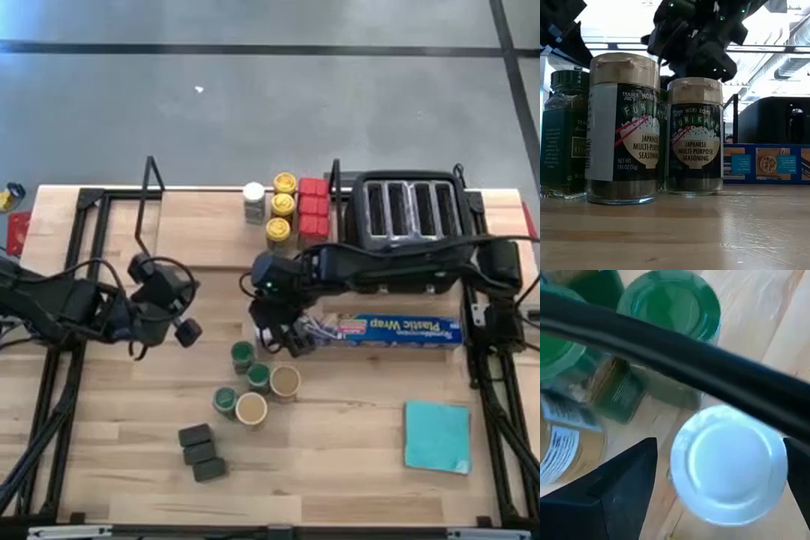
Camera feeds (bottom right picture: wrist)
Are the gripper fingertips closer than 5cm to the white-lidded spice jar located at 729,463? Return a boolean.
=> true
